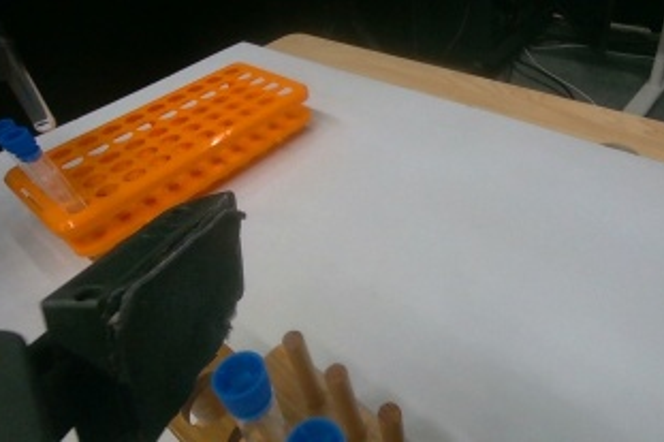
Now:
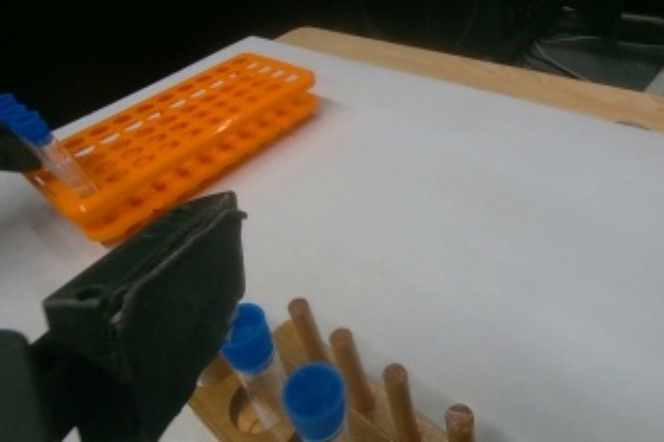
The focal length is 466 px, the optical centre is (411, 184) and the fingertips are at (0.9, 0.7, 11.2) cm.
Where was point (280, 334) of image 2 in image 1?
[273, 361]
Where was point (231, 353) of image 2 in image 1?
[230, 402]
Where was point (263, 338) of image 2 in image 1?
[262, 388]
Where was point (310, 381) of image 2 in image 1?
[310, 435]
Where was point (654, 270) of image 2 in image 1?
[648, 287]
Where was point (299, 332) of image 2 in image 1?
[294, 366]
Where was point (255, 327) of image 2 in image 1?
[255, 376]
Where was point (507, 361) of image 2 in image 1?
[497, 388]
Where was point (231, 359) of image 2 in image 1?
[230, 407]
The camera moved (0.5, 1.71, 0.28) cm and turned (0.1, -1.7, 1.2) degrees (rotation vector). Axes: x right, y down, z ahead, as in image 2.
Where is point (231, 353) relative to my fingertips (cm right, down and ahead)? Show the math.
In image 1: (230, 402)
Lens distortion: small
With the camera's turn undone = (230, 402) rotated by (-0.1, 1.7, -1.2) degrees = (250, 404)
Disparity in y = 404 - 353 = 51 px
Pixels from centre = 404 - 184 = 220 px
Depth = (focal length · move down - pixels from centre · move ahead) / disparity = (466 · 1.71 - 220 · 0.28) / 51 = (796.86 - 61.6) / 51 = 735.26 / 51 = 14.4 cm
Right of the camera = (x - centre x) · depth / focal length = (231 - 411) · 14.4 / 466 = -5.6 cm
Down from the camera = (y - centre y) · depth / focal length = (353 - 184) · 14.4 / 466 = 5.2 cm
From the fingertips = (right, down, depth) - fingertips = (-5.6, 5.2, 14.4) - (0.9, 0.7, 11.2) = (-6.5, 4.5, 3.2) cm
Is that point where the fingertips would close? no
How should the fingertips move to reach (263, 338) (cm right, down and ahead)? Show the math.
In image 1: (262, 388)
Lens distortion: small
With the camera's turn undone = (262, 388) rotated by (-0.1, 1.7, -1.2) degrees = (281, 390)
Disparity in y = 390 - 338 = 52 px
Pixels from centre = 390 - 184 = 206 px
Depth = (focal length · move down - pixels from centre · move ahead) / disparity = (466 · 1.71 - 206 · 0.28) / 52 = (796.86 - 57.68) / 52 = 739.18 / 52 = 14.2 cm
Right of the camera = (x - centre x) · depth / focal length = (263 - 411) · 14.2 / 466 = -4.5 cm
Down from the camera = (y - centre y) · depth / focal length = (338 - 184) · 14.2 / 466 = 4.7 cm
From the fingertips = (right, down, depth) - fingertips = (-4.5, 4.7, 14.2) - (0.9, 0.7, 11.2) = (-5.4, 4.0, 3.0) cm
Is that point where the fingertips would close? no
